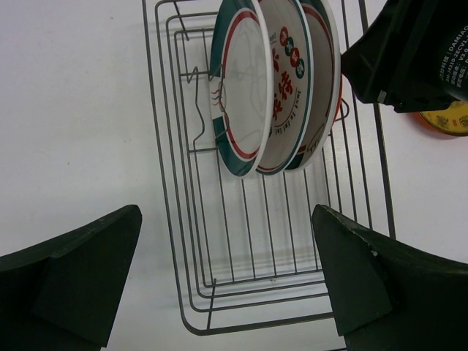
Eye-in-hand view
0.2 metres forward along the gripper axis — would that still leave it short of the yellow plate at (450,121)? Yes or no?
Yes

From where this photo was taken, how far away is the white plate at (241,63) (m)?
~0.320 metres

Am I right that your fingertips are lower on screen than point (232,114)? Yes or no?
Yes

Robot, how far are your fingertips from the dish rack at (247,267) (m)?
~0.294 metres

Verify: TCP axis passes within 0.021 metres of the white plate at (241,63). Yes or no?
No

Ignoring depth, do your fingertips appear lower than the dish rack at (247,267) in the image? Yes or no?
No

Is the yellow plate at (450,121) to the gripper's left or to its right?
Right

